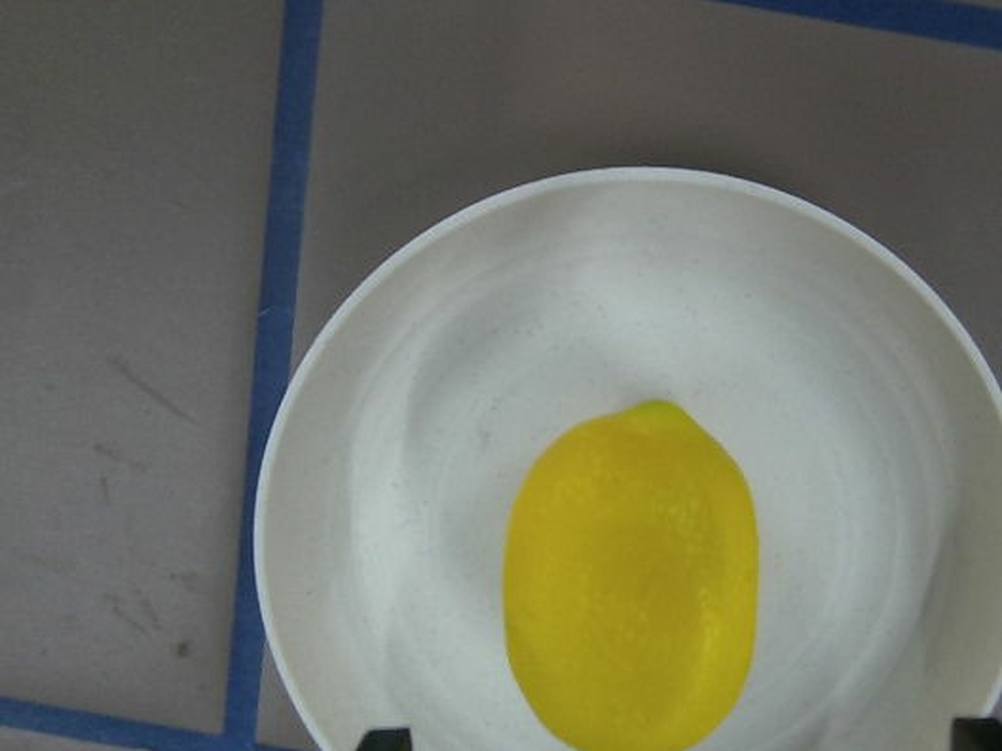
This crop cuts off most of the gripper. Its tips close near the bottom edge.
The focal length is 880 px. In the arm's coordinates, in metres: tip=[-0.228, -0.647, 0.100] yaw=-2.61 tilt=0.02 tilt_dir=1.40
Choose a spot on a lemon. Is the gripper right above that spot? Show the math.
Lemon: pixel (630, 585)
Going straight down, the gripper lands at: (669, 676)
Gap right in the picture ≈ -0.008 m
Gap up in the picture ≈ 0.020 m
Picture right, in the arm's axes = (cos(yaw), sin(yaw)) = (cos(-2.61), sin(-2.61)) = (-0.862, -0.507)
Picture up, in the arm's axes = (-sin(yaw), cos(yaw)) = (0.507, -0.862)
Move = gap right · picture right + gap up · picture up = -0.008 · (-0.862, -0.507) + 0.020 · (0.507, -0.862) = (0.017, -0.013) m
New position = tip + move = (-0.228, -0.647) + (0.017, -0.013) = (-0.211, -0.660) m
Distance to move = √(0.017² + (-0.013)²) = 0.021 m
Lined up (within 0.02 m)? 0.021 ≥ 0.02, so no
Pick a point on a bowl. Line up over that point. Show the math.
Bowl: pixel (579, 296)
Going straight down, the gripper lands at: (669, 676)
Gap right in the picture ≈ -0.020 m
Gap up in the picture ≈ 0.084 m
Picture right, in the arm's axes = (cos(yaw), sin(yaw)) = (cos(-2.61), sin(-2.61)) = (-0.862, -0.507)
Picture up, in the arm's axes = (-sin(yaw), cos(yaw)) = (0.507, -0.862)
Move = gap right · picture right + gap up · picture up = -0.020 · (-0.862, -0.507) + 0.084 · (0.507, -0.862) = (0.060, -0.062) m
New position = tip + move = (-0.228, -0.647) + (0.060, -0.062) = (-0.168, -0.709) m
Distance to move = √(0.060² + (-0.062)²) = 0.086 m
Lined up already (within 0.02 m)? 0.086 ≥ 0.02, so no
